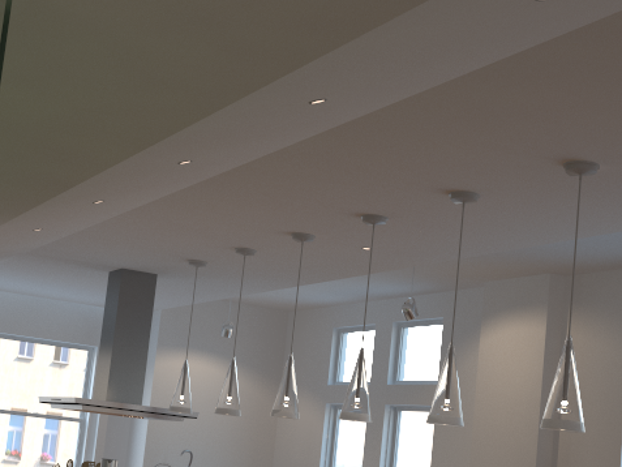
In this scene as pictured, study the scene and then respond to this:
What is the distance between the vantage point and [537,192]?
4.87 metres

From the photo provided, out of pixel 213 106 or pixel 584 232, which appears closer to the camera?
pixel 213 106

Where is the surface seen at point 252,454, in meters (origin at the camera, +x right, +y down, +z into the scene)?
(-0.55, 2.08, 10.77)

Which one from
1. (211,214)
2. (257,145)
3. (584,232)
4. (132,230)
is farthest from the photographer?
(132,230)

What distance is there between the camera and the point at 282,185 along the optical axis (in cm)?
519

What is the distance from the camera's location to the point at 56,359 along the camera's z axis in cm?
1067

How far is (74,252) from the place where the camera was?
7.66 m

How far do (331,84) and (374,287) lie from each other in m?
5.95

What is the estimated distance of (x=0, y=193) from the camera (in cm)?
468

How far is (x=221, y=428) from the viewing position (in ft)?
34.9

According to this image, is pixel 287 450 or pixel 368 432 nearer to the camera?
pixel 368 432

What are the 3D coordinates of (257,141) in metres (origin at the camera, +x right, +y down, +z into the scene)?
(-0.19, -0.33, 4.17)

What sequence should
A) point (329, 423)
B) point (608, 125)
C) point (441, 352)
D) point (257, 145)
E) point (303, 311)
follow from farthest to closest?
point (303, 311) → point (329, 423) → point (441, 352) → point (257, 145) → point (608, 125)

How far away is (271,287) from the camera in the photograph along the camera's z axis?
835cm

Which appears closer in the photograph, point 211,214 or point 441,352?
point 211,214

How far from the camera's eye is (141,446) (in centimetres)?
1034

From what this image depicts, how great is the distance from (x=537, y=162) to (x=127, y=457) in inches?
280

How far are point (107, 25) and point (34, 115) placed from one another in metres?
0.89

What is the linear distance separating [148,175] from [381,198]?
3.92ft

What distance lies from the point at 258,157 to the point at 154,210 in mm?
1452

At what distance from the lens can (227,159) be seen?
4.57 metres

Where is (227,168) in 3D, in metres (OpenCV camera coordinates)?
(-0.36, -0.27, 4.93)

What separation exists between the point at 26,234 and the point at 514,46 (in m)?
3.76
